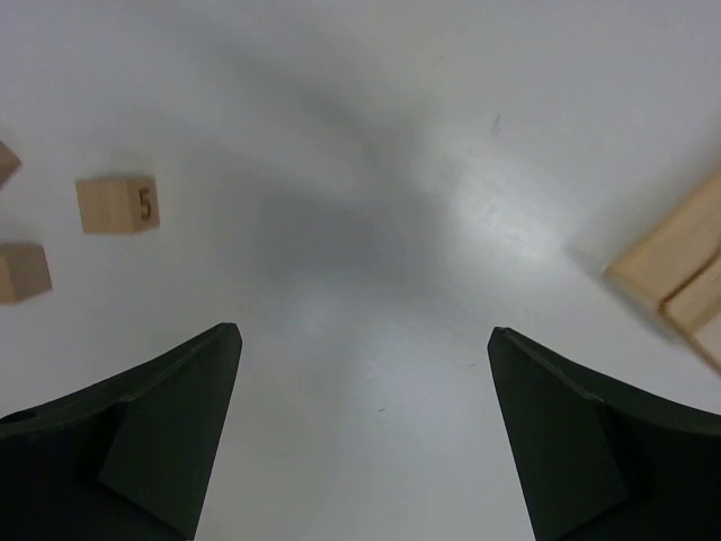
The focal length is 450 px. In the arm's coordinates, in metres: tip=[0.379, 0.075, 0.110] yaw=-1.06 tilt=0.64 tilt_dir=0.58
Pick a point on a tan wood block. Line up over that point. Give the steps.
Tan wood block: at (8, 160)
Where the gripper would land: (372, 266)
Offset right in the image ≈ -0.213 m
Offset up in the image ≈ 0.064 m
Image right, in the arm's axes = (cos(yaw), sin(yaw)) = (cos(-1.06), sin(-1.06)) = (0.489, -0.872)
Image up, in the arm's axes = (-sin(yaw), cos(yaw)) = (0.872, 0.489)
Move = offset right * image right + offset up * image up = -0.213 * (0.489, -0.872) + 0.064 * (0.872, 0.489) = (-0.048, 0.217) m
Goal = tip + move = (0.379, 0.075) + (-0.048, 0.217) = (0.331, 0.292) m
Length of the move = sqrt((-0.048)^2 + 0.217^2) = 0.222 m
Lined up before moving (within 0.02 m)? 0.222 >= 0.02, so no
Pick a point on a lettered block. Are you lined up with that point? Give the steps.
Lettered block: at (118, 205)
Where the gripper would land: (372, 266)
Offset right in the image ≈ -0.137 m
Offset up in the image ≈ 0.039 m
Image right, in the arm's axes = (cos(yaw), sin(yaw)) = (cos(-1.06), sin(-1.06)) = (0.489, -0.872)
Image up, in the arm's axes = (-sin(yaw), cos(yaw)) = (0.872, 0.489)
Move = offset right * image right + offset up * image up = -0.137 * (0.489, -0.872) + 0.039 * (0.872, 0.489) = (-0.033, 0.139) m
Goal = tip + move = (0.379, 0.075) + (-0.033, 0.139) = (0.346, 0.214) m
Length of the move = sqrt((-0.033)^2 + 0.139^2) = 0.143 m
Lined up (within 0.02 m)? 0.143 >= 0.02, so no
